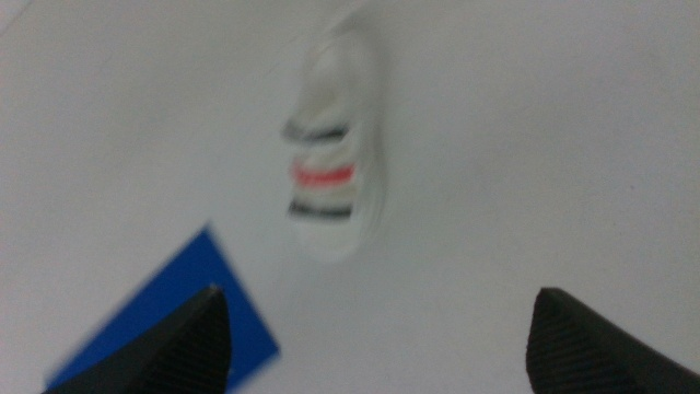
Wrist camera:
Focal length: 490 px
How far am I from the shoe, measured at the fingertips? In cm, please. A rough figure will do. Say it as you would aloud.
sixteen centimetres
